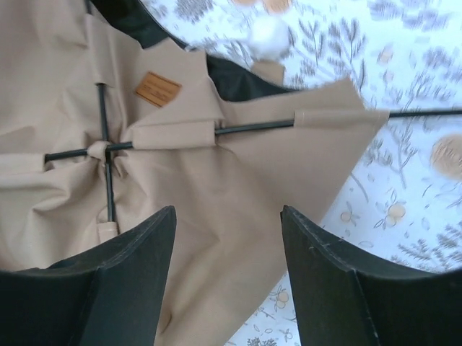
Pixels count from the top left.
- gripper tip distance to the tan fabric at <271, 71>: 19 cm
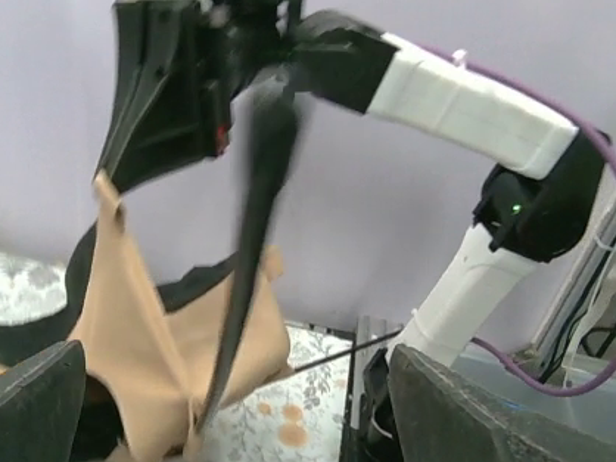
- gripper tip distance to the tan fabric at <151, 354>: 19 cm
